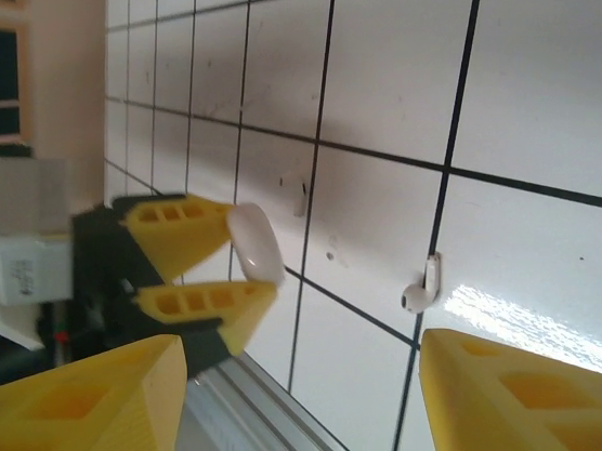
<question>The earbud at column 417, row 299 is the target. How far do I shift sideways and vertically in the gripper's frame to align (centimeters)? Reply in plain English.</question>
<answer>To line the gripper up with the earbud at column 417, row 299 in its own frame, it should move 6.4 centimeters to the right and 7.6 centimeters down.</answer>
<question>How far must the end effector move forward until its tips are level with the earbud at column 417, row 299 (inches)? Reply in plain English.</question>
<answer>Along where the gripper points, the separation between its tips and the earbud at column 417, row 299 is 4.3 inches.</answer>
